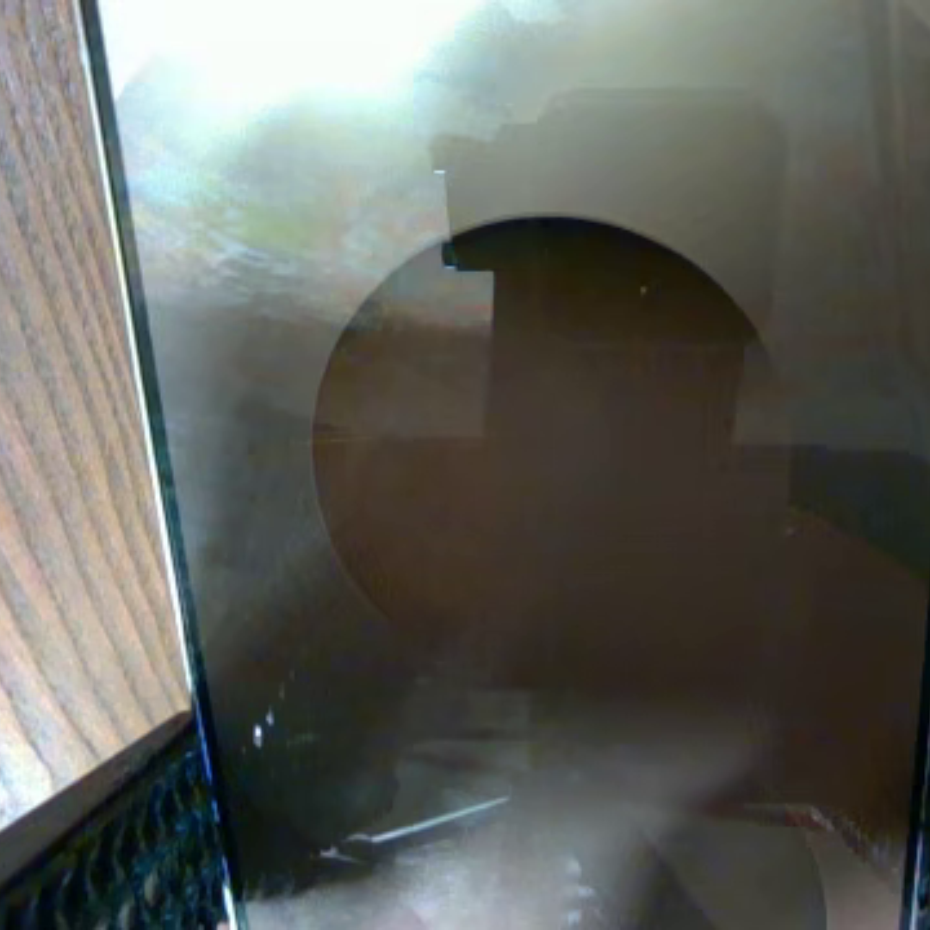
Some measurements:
What's the left-right separation from the fingertips to the phone (mm)? Tell me briefly.
Something like 3 millimeters to the left.
up or down, end-effector frame, gripper line to the phone, how far
(Unit: mm) Tell me briefly.
56 millimeters up.
